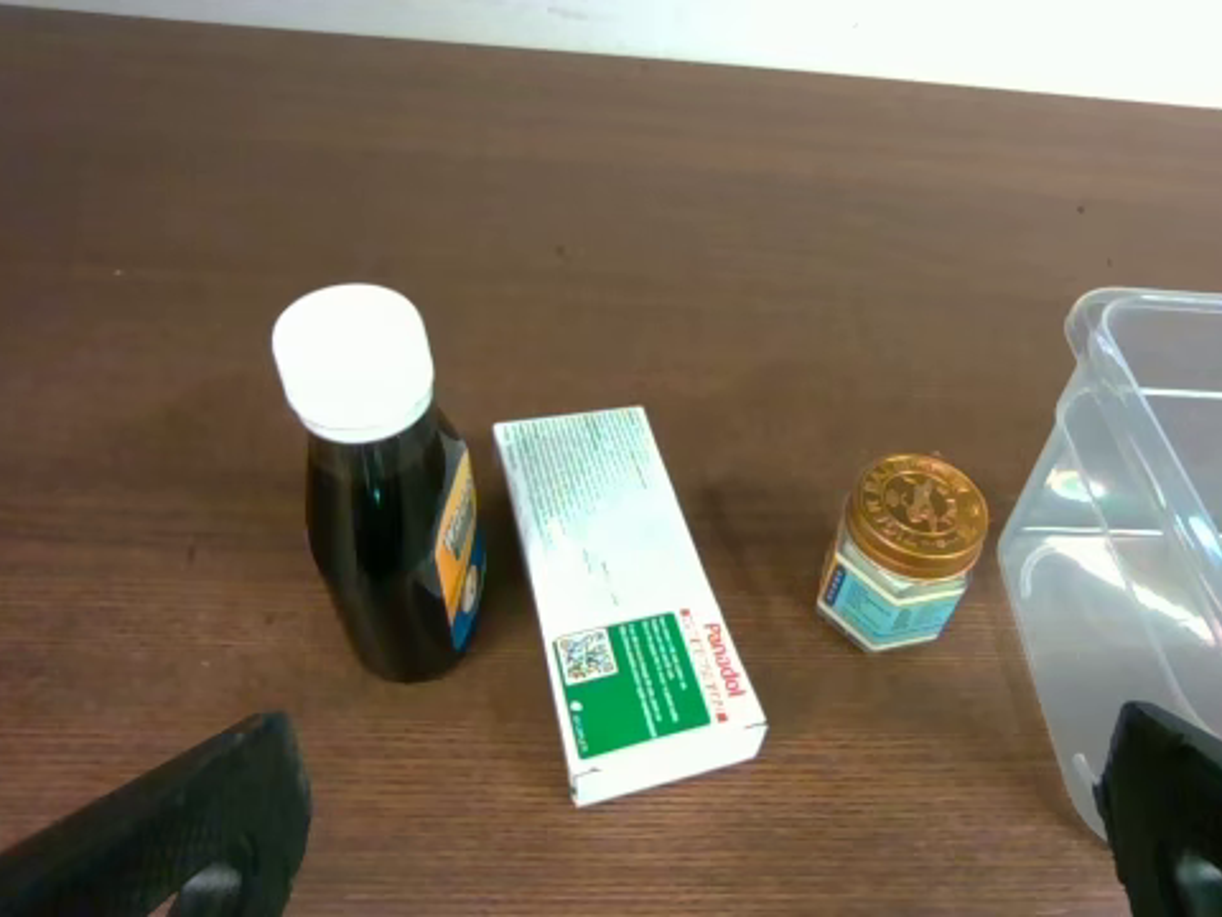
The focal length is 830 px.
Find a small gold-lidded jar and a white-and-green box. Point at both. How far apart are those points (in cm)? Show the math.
Small gold-lidded jar: at (905, 551), depth ≈ 22.7 cm
White-and-green box: at (627, 604), depth ≈ 22.8 cm
Offset in the image plane ≈ 7.7 cm
Depth offset = 22.8 − 22.7 = 0.1 cm
Straight-line distance = √(offset in the image plane² + depth offset²) = √(7.7² + 0.1²) = 7.7 cm
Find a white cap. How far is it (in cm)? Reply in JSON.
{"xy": [357, 362], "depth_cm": 17.1}
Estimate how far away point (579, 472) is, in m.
0.259
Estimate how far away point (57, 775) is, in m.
0.208
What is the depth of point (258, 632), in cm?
24.1
